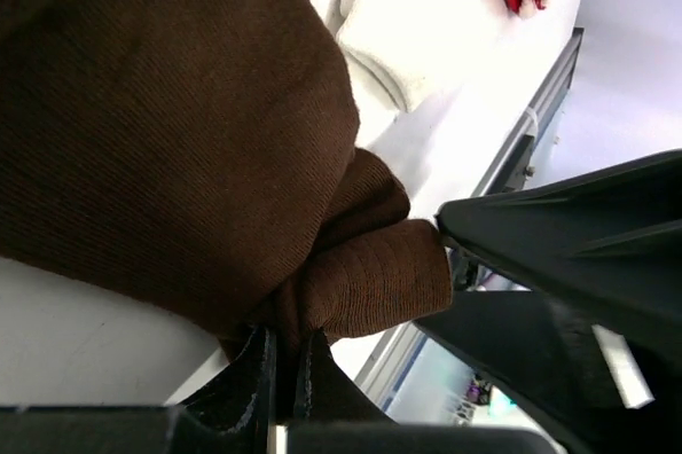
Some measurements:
Prompt: how far the fabric near (153,151) from gripper fingers
Report lengths in inches. Just the number.
Response: 3

